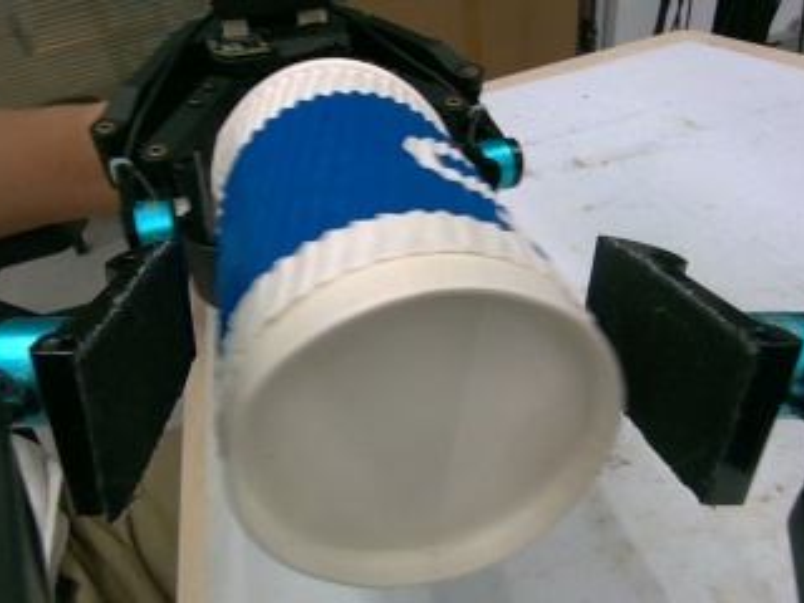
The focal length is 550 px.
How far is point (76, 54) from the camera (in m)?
2.230
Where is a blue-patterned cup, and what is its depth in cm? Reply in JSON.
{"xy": [420, 383], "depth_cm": 6.8}
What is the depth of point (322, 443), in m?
0.071
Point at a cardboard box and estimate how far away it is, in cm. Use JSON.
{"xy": [511, 33], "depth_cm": 179.2}
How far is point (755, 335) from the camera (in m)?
0.065
